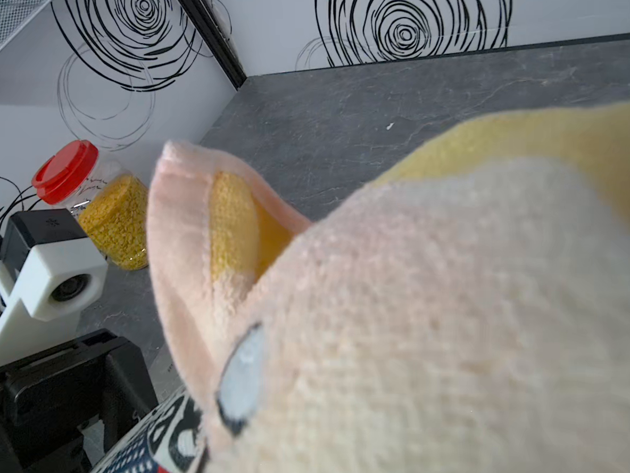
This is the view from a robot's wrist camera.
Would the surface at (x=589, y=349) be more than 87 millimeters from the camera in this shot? no
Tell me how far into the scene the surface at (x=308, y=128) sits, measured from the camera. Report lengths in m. around 0.615 meters
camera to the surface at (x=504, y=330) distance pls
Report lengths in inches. around 2.0 inches
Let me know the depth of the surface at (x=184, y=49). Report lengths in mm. around 758 millimeters
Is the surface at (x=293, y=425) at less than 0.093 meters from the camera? yes
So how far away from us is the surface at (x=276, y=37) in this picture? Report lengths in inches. around 29.3 inches
